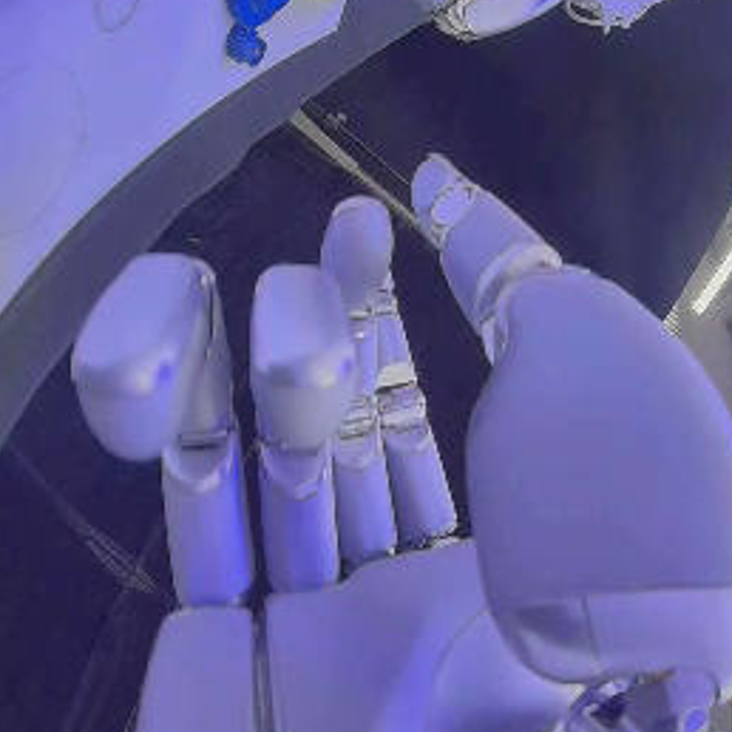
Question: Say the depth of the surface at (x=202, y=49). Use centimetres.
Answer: 19.8 cm.

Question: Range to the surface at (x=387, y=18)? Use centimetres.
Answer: 39.7 cm.

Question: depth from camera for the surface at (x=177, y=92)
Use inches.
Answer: 7.9 in.

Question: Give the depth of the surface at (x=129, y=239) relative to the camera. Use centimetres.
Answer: 22.9 cm.

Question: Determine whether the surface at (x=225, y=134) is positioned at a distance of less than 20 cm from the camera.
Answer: No.

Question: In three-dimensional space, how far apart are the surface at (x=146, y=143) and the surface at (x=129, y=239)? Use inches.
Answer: 2.1 in.

